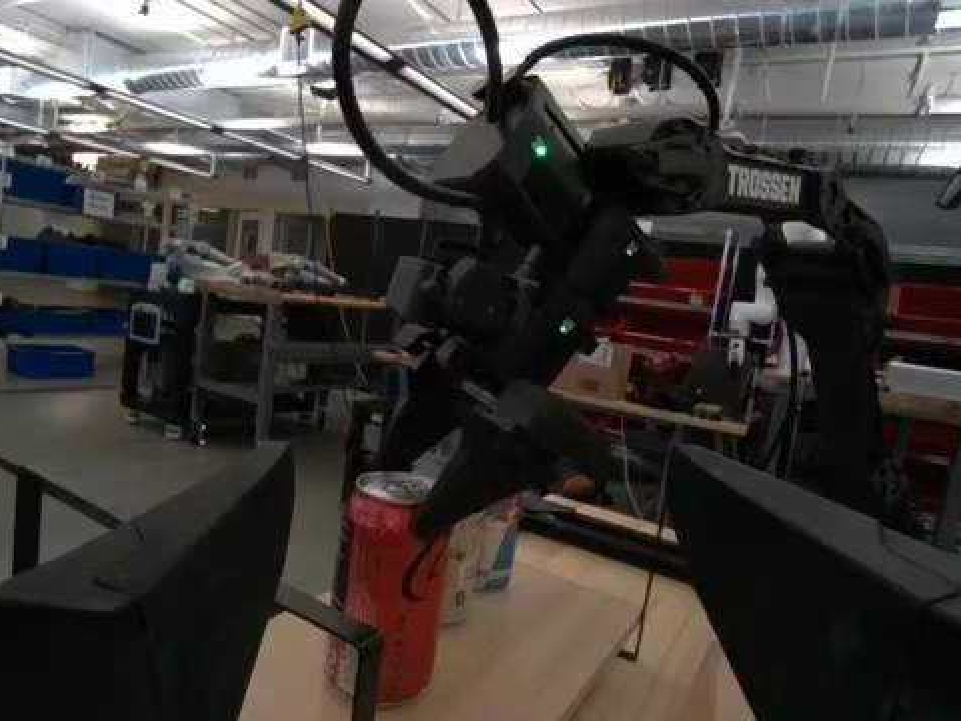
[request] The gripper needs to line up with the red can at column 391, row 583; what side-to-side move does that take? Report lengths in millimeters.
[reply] Left by 37 millimeters.
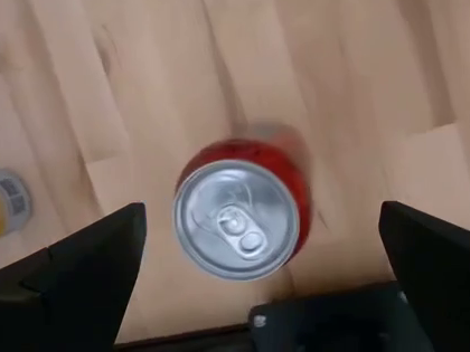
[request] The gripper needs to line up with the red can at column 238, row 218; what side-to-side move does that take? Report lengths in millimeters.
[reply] Left by 8 millimeters.
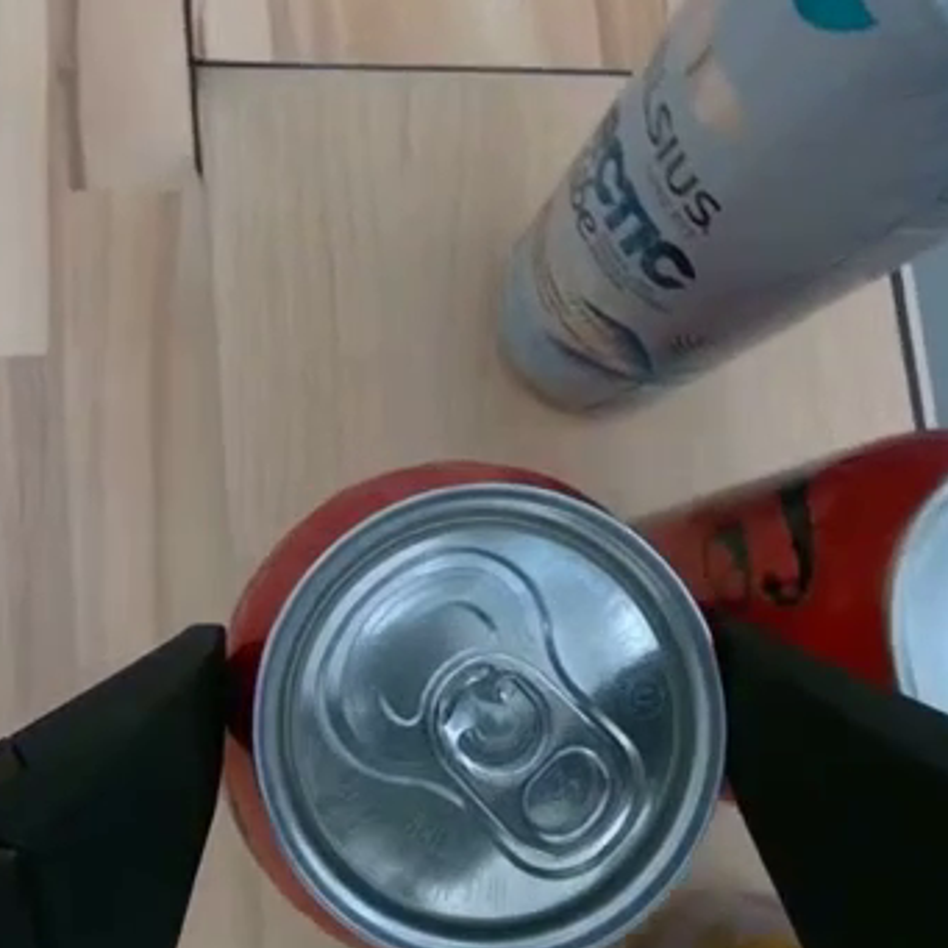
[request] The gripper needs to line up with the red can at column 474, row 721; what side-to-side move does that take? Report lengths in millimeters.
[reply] Left by 2 millimeters.
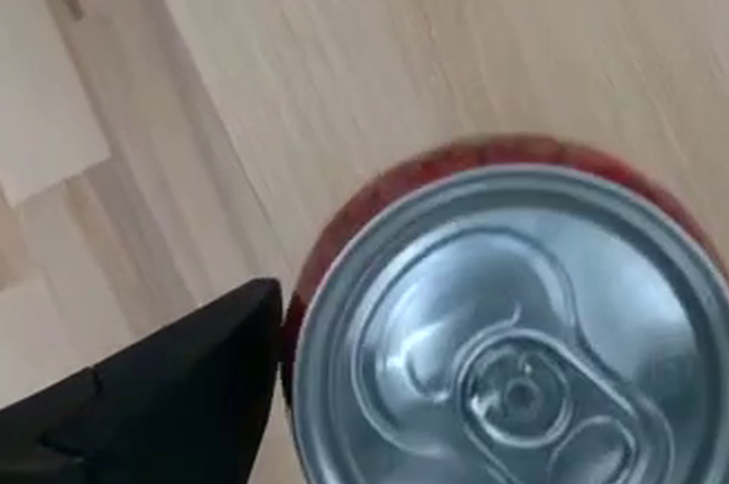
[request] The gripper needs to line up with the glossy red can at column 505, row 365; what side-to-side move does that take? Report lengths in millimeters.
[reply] Left by 4 millimeters.
